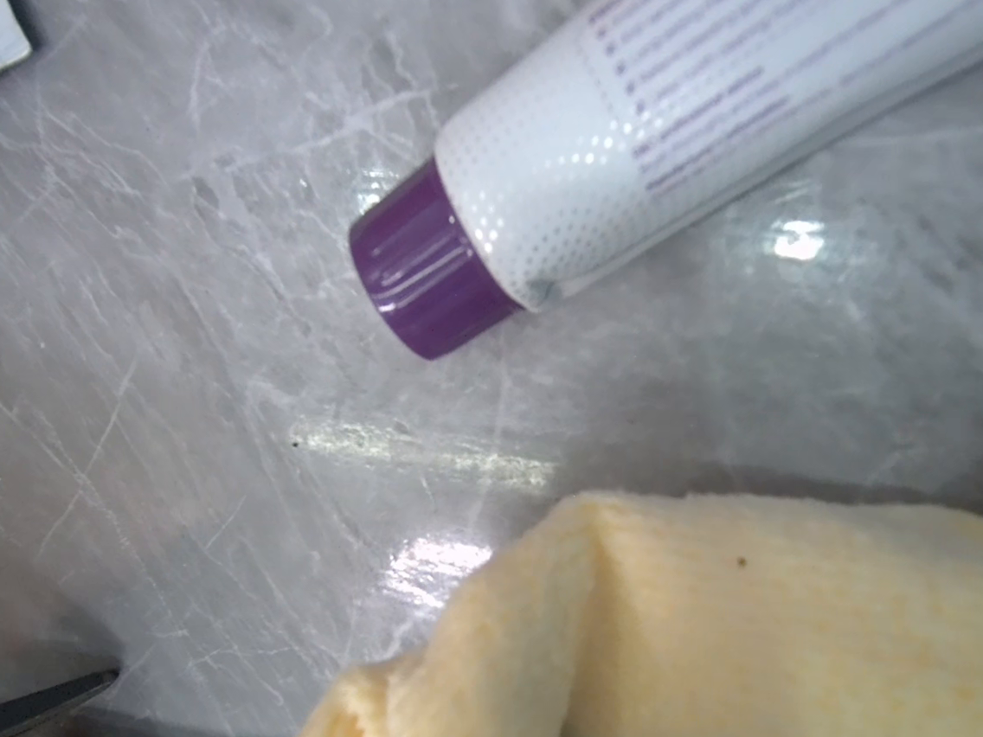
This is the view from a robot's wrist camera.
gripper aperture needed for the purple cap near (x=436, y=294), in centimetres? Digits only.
1.8

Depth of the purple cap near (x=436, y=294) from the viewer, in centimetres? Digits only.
9.1

